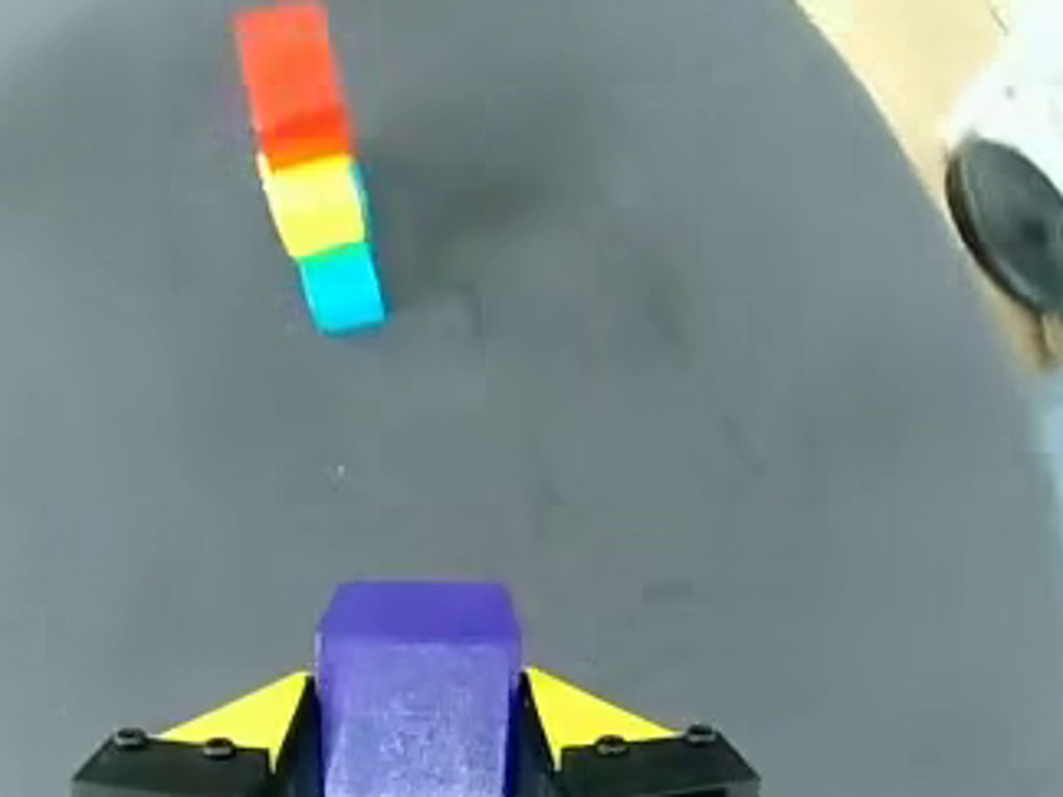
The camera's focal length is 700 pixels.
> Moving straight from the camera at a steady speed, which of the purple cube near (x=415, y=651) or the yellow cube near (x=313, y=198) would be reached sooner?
the purple cube
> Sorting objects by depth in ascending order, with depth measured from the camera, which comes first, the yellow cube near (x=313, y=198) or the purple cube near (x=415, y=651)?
the purple cube
